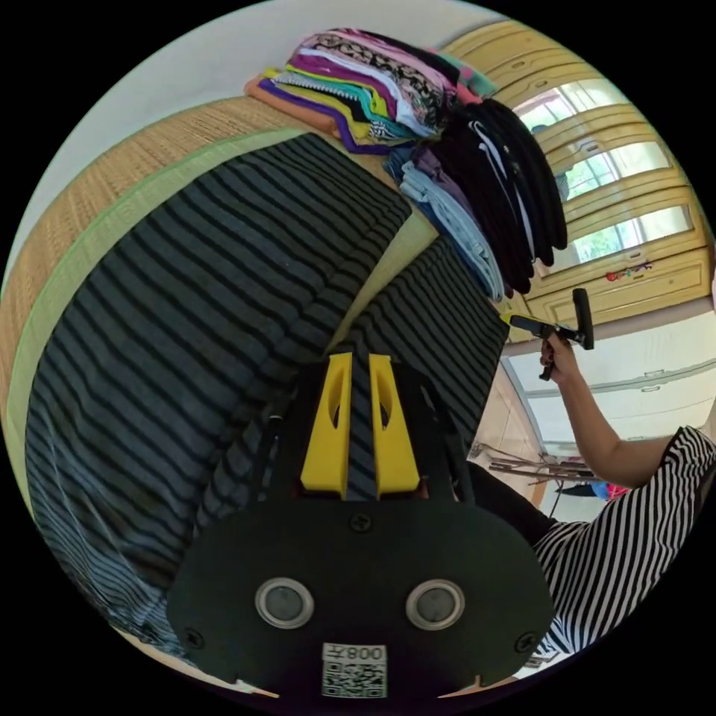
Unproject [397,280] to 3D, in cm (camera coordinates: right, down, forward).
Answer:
(5.4, -12.5, 28.8)

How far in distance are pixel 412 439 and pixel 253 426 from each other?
5.83 inches

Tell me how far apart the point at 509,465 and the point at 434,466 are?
74.14 inches

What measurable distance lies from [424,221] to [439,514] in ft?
1.64

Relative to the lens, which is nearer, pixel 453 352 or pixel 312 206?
pixel 312 206

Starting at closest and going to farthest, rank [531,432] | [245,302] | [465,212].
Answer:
[245,302], [465,212], [531,432]

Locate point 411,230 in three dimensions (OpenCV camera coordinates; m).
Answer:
(0.099, -0.262, 0.352)

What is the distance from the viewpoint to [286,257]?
21.6 centimetres

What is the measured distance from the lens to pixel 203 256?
0.17m

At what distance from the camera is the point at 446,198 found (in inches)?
12.89

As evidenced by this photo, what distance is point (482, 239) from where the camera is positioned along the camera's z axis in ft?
1.23

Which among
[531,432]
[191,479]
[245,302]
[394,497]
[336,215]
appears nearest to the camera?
[394,497]

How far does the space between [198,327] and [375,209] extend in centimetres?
31.3

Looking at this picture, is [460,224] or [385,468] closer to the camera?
[385,468]

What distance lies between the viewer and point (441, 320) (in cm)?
33.0

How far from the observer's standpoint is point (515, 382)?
169.5cm

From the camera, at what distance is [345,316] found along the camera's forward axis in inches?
9.90

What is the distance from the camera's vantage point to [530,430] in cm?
199.8

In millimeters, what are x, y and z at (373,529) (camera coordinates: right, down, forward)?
(3, 43, 45)

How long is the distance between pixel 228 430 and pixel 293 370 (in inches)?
3.33

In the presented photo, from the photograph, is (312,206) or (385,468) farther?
(312,206)

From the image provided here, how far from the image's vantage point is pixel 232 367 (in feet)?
0.57

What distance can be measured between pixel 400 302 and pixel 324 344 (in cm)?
13.3
